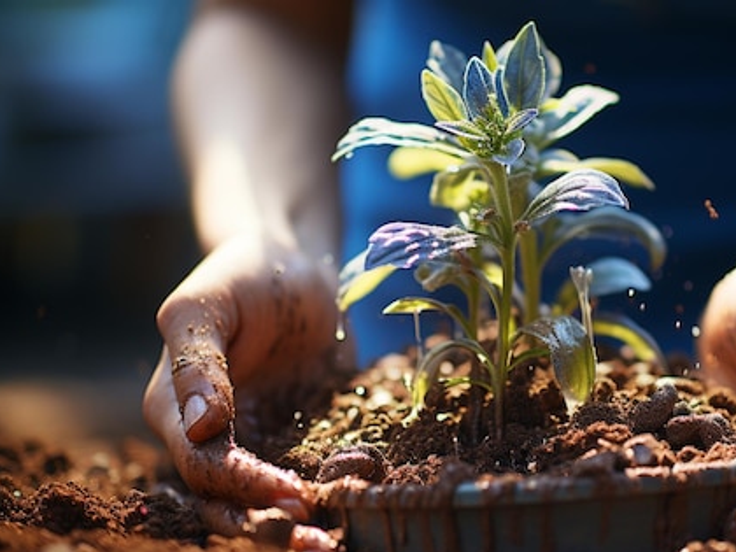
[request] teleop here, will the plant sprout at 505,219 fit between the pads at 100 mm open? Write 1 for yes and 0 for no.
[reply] 0
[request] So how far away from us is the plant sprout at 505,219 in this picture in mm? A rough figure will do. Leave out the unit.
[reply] 795
